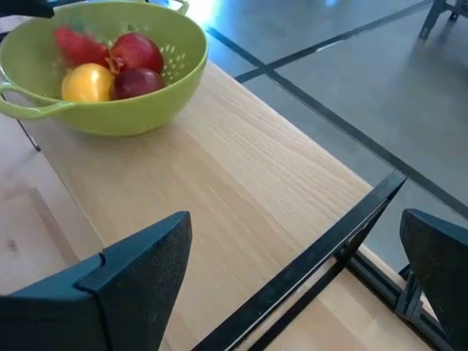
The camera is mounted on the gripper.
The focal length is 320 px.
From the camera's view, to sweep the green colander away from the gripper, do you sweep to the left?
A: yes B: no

A

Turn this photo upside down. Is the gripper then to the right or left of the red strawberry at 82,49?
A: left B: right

A

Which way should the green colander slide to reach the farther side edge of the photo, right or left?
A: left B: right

B

